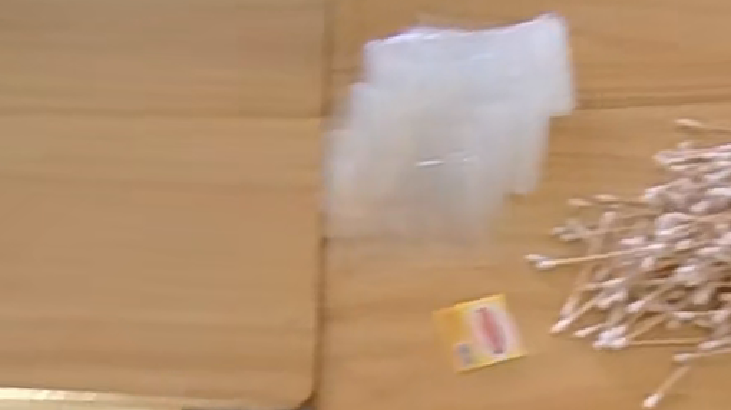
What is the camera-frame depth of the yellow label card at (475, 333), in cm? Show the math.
Edge pixels: (445, 340), (516, 322)
Actual span parallel to the image plane ≈ 4.3 cm
Span in the image = sqrt((516 - 445)^2 + (340 - 322)^2) = 73 px
Focal length ≈ 910 px
Distance from the camera = focal length * actual span / span in the image = 910 * 4.3 / 73 = 53.6 cm
